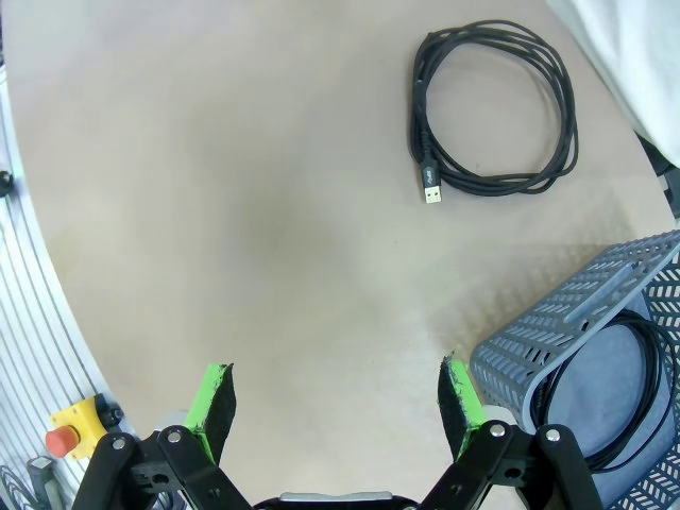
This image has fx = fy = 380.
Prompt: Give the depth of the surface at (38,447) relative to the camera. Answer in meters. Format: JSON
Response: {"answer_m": 0.443}

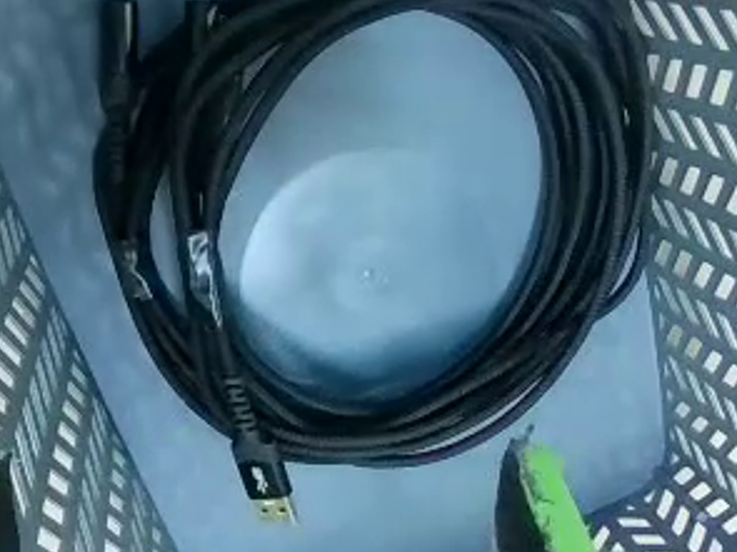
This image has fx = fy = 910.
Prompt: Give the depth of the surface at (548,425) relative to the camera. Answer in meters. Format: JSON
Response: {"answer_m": 0.346}

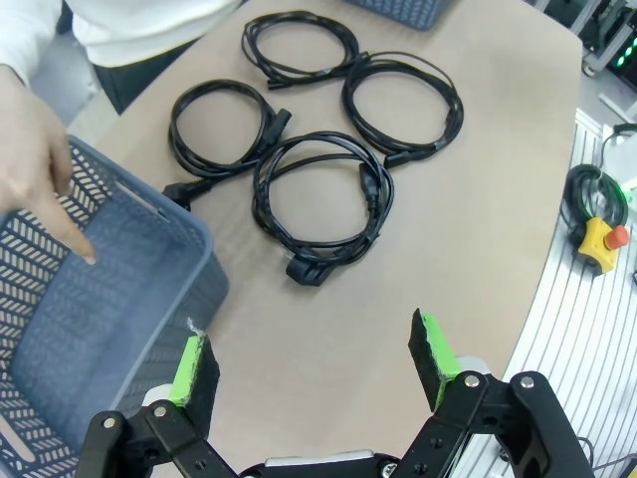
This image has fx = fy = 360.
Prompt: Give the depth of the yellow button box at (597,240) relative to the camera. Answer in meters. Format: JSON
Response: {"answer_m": 0.512}

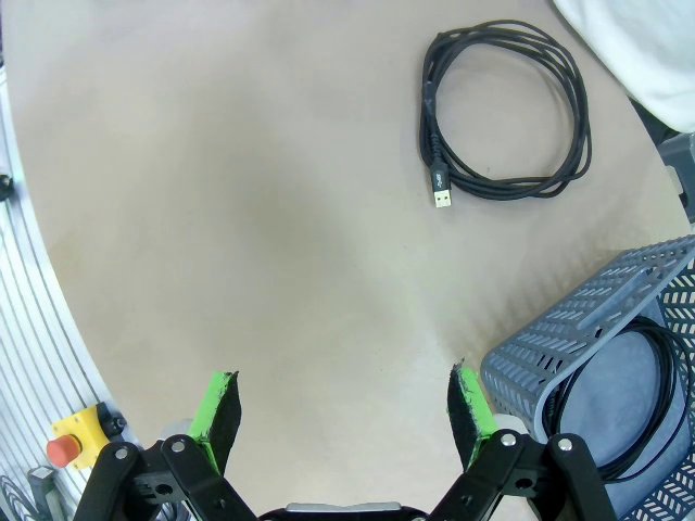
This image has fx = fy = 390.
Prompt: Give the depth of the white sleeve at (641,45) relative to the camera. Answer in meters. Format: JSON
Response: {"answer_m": 0.259}

